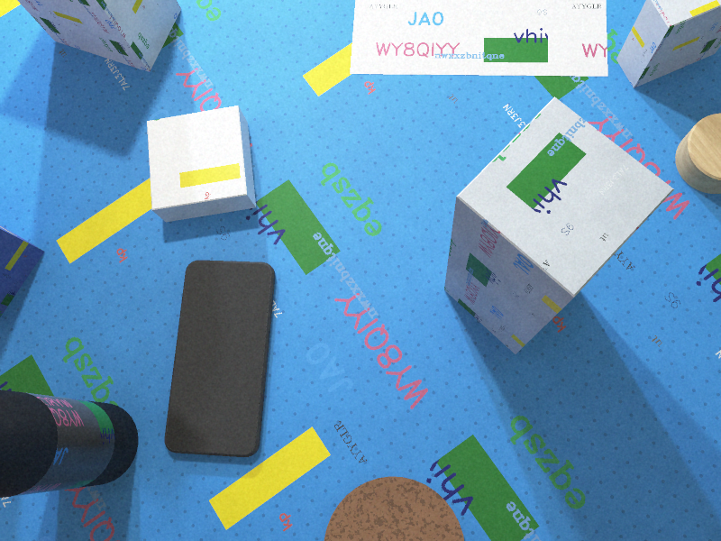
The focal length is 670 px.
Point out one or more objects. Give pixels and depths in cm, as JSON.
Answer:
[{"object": "box", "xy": [200, 164], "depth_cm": 52.3}, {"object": "phone", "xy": [221, 359], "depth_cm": 50.6}]

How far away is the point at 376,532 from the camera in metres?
0.469

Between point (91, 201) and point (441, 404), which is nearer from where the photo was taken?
point (441, 404)

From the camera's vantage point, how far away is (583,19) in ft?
1.828

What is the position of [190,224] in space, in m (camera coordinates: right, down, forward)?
(-0.137, -0.037, 0.544)

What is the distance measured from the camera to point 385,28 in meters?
0.572

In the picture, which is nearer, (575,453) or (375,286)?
(575,453)

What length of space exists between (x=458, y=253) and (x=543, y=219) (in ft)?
0.299

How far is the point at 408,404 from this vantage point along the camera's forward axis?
493mm

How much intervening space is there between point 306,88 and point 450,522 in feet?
1.176

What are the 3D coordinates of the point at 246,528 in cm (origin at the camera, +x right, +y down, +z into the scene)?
(-8.2, 18.5, 48.2)

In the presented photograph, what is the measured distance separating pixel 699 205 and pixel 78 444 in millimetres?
469

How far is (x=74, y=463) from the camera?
16.37 inches

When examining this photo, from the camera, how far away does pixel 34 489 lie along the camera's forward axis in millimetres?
395

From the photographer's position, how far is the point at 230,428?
49.2 centimetres

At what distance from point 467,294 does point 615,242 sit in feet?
0.542

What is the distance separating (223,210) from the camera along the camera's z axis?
21.19 inches

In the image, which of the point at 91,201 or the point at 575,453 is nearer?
the point at 575,453
